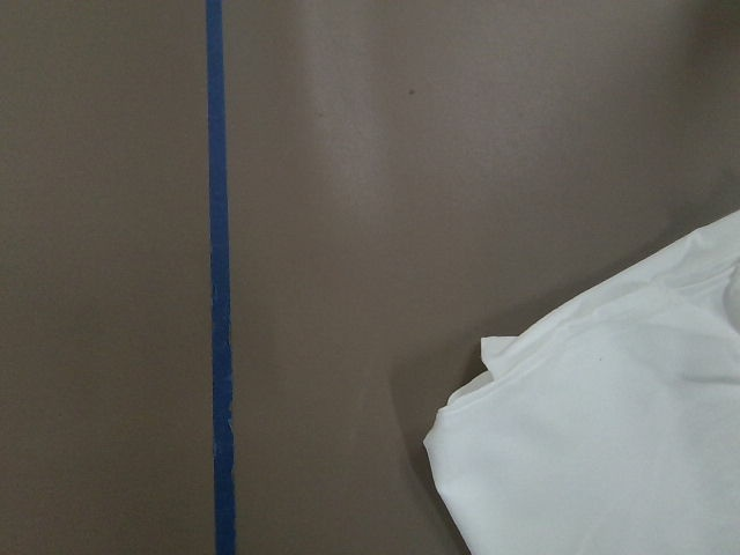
Question: how far away is the spot at pixel <176, 251> from the camera in this shot
I need it in inches. Roughly is fine. Return JSON.
Answer: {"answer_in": 11}

Question: Compute the depth of the spot at pixel <117, 400> in camera coordinates. I need it in inches. Roughly is fine. Return JSON.
Answer: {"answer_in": 11}

Question: Give me the range from the camera to the spot at pixel <393, 178>. I need it in inches. Roughly is fine. Return JSON.
Answer: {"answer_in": 12}

Question: What is the Euclidean distance between the spot at pixel <507, 295> and the spot at pixel <389, 222> (inches)? Roughly is fine. Return JSON.
Answer: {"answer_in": 3}

Question: How far does the spot at pixel <539, 245> lie from the point of view of this shot (inches)? Roughly is fine. Return JSON.
Answer: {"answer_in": 12}

Question: Please tell me the depth of the spot at pixel <507, 295> as seen from the camera. I need it in inches. Roughly is fine. Return JSON.
Answer: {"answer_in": 12}

Question: please estimate depth for the spot at pixel <389, 222>
I need it in inches. Roughly is fine. Return JSON.
Answer: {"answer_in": 12}

Question: Next, the distance between the spot at pixel <517, 442> and the spot at pixel <393, 178>. I need it in inches. Roughly is fine. Return JSON.
Answer: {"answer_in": 6}

